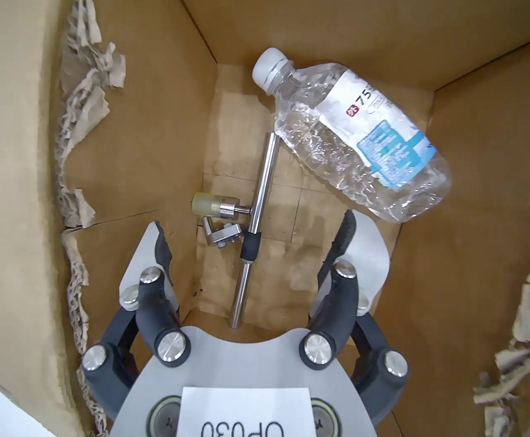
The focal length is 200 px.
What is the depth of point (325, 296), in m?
0.076
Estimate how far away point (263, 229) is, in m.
0.225
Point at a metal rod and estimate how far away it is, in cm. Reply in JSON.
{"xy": [271, 146], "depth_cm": 19.7}
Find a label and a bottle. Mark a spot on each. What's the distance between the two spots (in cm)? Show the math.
Label: pixel (387, 141), depth ≈ 14.3 cm
Bottle: pixel (341, 126), depth ≈ 15.2 cm
Difference in the image plane ≈ 3.4 cm
Depth difference = 15.2 - 14.3 = 0.9 cm
Total distance = √(difference in the image plane² + depth difference²) = √(3.4² + 0.9²) = 3.5 cm
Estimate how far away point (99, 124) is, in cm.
9.8
